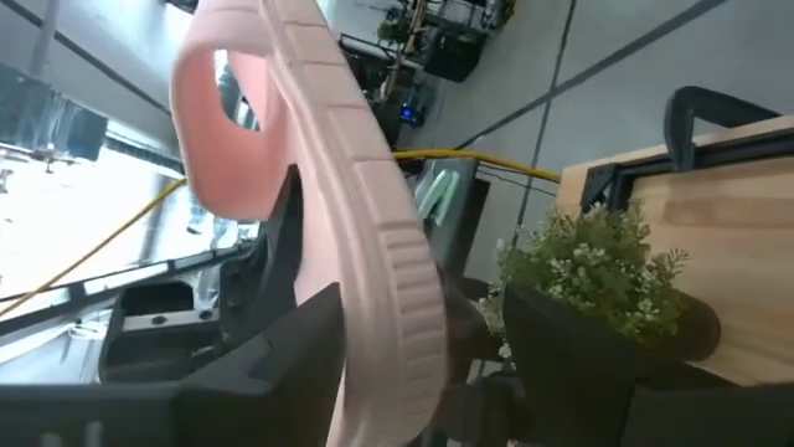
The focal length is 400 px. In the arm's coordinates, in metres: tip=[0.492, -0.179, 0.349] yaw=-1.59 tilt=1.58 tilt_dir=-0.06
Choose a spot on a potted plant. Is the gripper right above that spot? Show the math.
Potted plant: at (586, 261)
Where the gripper would land: right of the picture
Offset right in the picture ≈ -0.037 m
Offset up in the picture ≈ 0.209 m
Picture right, in the arm's axes = (cos(yaw), sin(yaw)) = (cos(-1.59), sin(-1.59)) = (-0.019, -1.000)
Picture up, in the arm's axes = (-sin(yaw), cos(yaw)) = (1.000, -0.019)
Move = offset right × picture right + offset up × picture up = -0.037 × (-0.019, -1.000) + 0.209 × (1.000, -0.019) = (0.210, 0.033) m
New position = tip + move = (0.492, -0.179) + (0.210, 0.033) = (0.702, -0.146) m
Length of the move = √(0.210² + 0.033²) = 0.213 m
Lined up (within 0.02 m)? 0.213 ≥ 0.02, so no
